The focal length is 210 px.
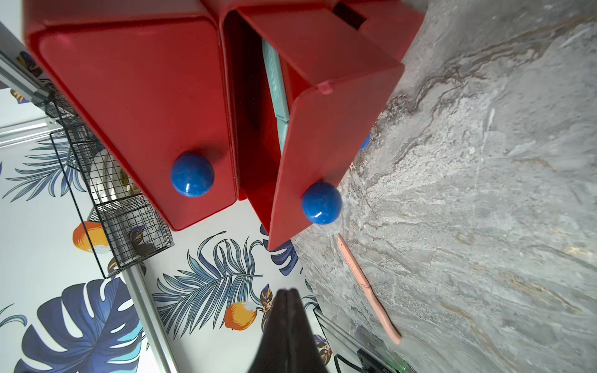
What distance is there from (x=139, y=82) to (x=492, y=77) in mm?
212

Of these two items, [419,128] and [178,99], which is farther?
[419,128]

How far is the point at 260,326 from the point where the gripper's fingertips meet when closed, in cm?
59.7

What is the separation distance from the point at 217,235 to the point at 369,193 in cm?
47.1

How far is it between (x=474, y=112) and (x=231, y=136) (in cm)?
17.9

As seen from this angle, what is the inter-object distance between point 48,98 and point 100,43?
512 millimetres

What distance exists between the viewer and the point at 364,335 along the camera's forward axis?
42.9cm

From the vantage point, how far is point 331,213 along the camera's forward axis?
0.417ft

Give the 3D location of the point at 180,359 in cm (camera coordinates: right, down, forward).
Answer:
(-26.4, 40.3, 50.8)

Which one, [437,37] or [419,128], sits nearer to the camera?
[437,37]

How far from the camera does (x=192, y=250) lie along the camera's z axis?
0.571 m

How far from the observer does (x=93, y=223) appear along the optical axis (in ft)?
1.672

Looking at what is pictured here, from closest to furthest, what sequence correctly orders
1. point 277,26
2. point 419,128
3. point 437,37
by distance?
1. point 277,26
2. point 437,37
3. point 419,128

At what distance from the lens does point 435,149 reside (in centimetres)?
18.4

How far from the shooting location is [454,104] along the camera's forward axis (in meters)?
0.161

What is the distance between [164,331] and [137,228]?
0.798 feet

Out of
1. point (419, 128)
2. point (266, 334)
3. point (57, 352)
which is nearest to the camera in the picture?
point (266, 334)

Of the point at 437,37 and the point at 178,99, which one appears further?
the point at 437,37

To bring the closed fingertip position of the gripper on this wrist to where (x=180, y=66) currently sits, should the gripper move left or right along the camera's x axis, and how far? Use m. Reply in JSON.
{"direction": "left", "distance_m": 0.056}

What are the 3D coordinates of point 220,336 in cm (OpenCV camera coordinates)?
(-18.0, 37.7, 54.8)

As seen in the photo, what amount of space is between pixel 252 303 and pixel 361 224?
441mm

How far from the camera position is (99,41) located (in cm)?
8.4

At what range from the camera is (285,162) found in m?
0.097

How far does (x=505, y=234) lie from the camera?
0.532ft

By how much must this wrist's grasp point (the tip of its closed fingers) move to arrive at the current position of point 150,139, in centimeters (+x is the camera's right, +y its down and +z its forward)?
(-8.4, -7.5, 3.1)

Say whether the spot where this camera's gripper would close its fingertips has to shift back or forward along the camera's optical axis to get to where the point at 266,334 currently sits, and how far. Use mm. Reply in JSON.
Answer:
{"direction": "back", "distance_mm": 26}

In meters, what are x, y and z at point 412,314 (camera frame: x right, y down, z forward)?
(0.167, 0.167, 0.283)
